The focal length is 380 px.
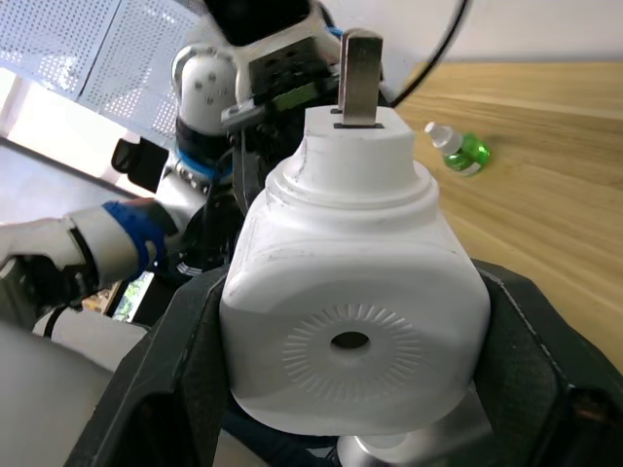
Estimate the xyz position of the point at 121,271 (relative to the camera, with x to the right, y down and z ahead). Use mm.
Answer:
(-149, 29, 294)

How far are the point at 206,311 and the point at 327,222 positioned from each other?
2.9cm

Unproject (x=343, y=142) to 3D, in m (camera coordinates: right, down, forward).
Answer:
(0.006, -0.017, 0.069)

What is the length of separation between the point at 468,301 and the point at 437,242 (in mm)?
13

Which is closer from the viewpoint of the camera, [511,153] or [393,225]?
[393,225]

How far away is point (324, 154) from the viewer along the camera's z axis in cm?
7.1

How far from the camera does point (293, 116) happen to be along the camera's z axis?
0.178 meters

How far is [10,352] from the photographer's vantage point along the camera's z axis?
229mm

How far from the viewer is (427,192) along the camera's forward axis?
78 mm

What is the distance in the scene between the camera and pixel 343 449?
39.9 centimetres

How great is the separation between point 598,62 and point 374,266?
43.4 cm

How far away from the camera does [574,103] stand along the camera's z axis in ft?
1.197

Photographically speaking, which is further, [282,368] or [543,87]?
[543,87]

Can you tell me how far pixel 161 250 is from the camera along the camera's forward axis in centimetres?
31.4

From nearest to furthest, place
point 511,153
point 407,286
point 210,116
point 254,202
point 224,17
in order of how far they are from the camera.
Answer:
point 407,286 → point 254,202 → point 224,17 → point 210,116 → point 511,153

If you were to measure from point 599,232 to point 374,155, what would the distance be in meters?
0.315

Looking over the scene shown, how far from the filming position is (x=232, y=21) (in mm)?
154

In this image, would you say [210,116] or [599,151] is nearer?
[210,116]

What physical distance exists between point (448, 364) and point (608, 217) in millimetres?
301

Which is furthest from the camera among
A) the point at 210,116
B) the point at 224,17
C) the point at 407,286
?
the point at 210,116

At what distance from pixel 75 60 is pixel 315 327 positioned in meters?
1.381

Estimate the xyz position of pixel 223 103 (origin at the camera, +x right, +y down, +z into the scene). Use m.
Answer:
(-0.062, -0.090, 0.262)

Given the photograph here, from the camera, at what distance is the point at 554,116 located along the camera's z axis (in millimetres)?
378
